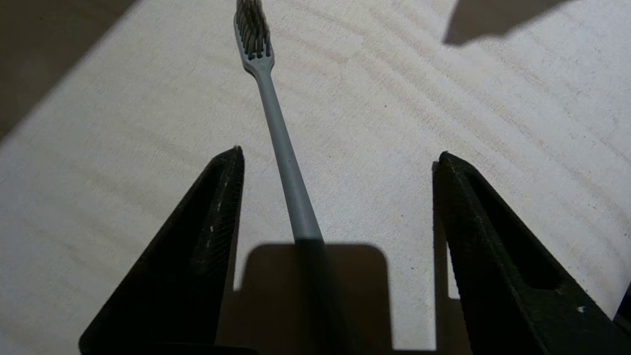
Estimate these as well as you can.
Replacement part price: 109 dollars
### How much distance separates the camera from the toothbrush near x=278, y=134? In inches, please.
4.6

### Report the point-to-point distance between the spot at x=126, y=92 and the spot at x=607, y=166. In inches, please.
6.1

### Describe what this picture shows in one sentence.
A grey brush that looks like a toothbrush lies on a pale wood-grain surface, with its lower end between two black gripper fingers.

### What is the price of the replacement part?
109 dollars

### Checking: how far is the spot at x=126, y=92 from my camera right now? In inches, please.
4.7

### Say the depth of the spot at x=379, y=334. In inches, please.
4.5

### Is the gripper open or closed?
Open

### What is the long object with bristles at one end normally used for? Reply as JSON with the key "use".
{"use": "brushing or scrubbing things clean"}

